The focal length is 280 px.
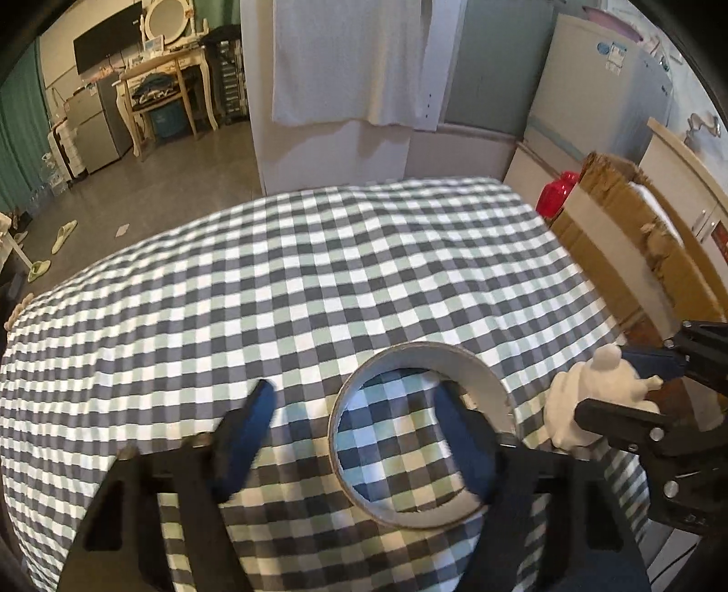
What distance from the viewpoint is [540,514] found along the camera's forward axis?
9.3cm

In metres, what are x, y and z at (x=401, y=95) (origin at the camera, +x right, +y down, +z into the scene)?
(0.164, -0.747, 0.747)

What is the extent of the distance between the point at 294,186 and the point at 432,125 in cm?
63.1

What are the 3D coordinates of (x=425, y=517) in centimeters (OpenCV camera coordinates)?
(3.0, 8.7, 9.3)

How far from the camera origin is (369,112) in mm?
796

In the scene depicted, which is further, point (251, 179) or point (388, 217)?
point (251, 179)

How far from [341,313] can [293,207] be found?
9.9 cm

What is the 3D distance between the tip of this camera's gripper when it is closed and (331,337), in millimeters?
30

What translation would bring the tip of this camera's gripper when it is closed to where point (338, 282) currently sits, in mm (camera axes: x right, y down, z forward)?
(-9, -52, 36)

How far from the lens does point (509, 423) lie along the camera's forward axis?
10.4 centimetres

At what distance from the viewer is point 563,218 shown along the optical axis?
19.0 centimetres

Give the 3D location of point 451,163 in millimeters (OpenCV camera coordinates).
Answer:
(452, -687, 1113)

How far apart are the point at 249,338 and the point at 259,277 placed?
0.135 ft

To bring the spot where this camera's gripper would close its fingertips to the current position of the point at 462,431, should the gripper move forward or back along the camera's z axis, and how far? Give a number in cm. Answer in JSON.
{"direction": "back", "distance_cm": 4.9}

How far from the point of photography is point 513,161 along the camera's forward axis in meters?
1.08

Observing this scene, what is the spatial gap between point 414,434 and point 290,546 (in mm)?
81

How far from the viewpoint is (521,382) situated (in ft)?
0.44

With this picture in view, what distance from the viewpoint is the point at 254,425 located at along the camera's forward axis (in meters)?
0.09

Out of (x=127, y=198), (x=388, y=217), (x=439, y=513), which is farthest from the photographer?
(x=127, y=198)

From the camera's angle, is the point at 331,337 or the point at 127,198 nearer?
the point at 331,337

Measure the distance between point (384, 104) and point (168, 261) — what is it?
92.0 cm

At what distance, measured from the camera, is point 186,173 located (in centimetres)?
118.2

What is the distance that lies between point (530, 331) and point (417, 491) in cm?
11.9

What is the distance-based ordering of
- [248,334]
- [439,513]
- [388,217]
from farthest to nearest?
[388,217], [248,334], [439,513]

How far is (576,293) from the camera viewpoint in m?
0.17

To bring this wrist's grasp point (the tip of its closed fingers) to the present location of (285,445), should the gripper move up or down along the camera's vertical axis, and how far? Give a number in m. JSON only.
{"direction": "down", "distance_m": 0.027}

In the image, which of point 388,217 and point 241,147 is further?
point 241,147
